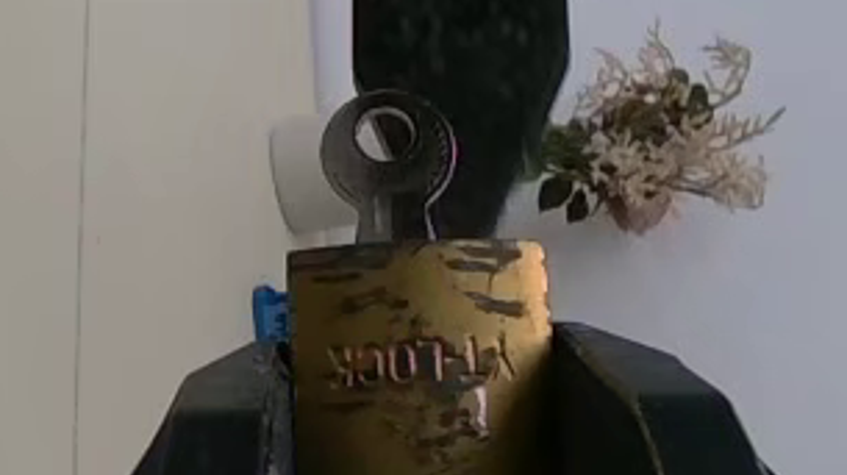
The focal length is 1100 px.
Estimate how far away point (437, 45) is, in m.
0.118
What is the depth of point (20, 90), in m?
0.325
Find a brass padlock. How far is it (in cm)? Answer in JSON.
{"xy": [420, 337], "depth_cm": 9.6}
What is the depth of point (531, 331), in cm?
9.9
